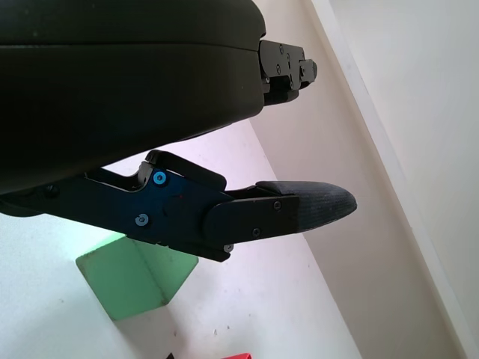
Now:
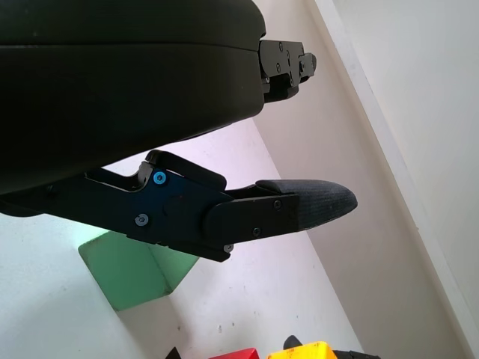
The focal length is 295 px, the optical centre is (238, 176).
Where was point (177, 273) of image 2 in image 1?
[173, 282]
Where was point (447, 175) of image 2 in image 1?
[442, 176]
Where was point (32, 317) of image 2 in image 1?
[31, 331]
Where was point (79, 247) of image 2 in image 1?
[76, 260]
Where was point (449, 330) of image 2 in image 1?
[441, 329]
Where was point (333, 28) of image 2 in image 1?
[330, 31]
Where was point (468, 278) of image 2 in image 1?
[461, 277]
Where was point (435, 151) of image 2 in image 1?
[431, 152]
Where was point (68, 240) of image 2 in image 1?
[65, 253]
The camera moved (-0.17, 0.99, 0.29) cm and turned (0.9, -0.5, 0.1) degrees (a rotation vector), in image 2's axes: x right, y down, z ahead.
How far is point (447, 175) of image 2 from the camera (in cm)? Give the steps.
Same point in image 1: (442, 176)
Lens distortion: small
Corrected for the turn = (442, 176) rotated by (-0.9, 0.5, -0.1) degrees = (446, 180)
Shift in y = 180 - 175 = 5 px, too small to triangulate
Estimated depth ~ 55.2 cm
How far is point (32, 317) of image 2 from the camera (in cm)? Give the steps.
Same point in image 1: (31, 331)
Lens distortion: small
Corrected for the turn = (31, 331) rotated by (-0.9, 0.5, -0.1) degrees = (33, 336)
Shift in y = 336 - 317 = 19 px
Pixels from centre = 336 - 176 = 160 px
Depth = (focal length * move down - pixels from centre * move ahead) / shift = (295 * 0.99 - 160 * 0.29) / 19 = (292.05 - 46.4) / 19 = 245.65 / 19 = 12.9 cm
